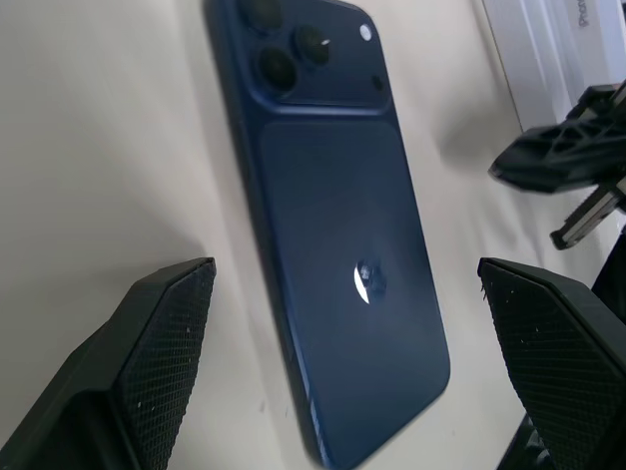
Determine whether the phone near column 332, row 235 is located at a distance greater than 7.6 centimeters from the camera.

Yes.

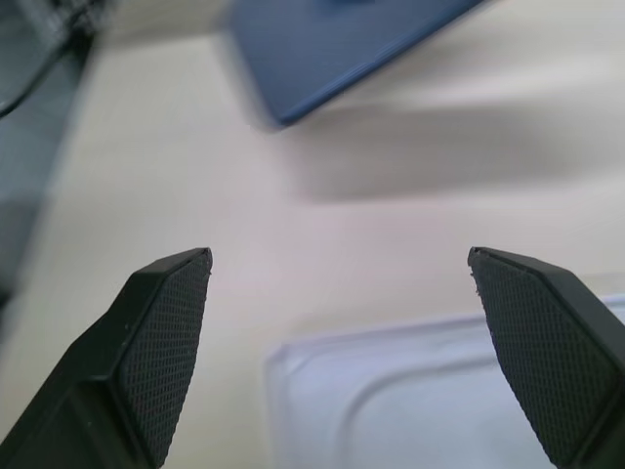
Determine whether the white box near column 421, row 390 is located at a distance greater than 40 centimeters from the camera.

No.

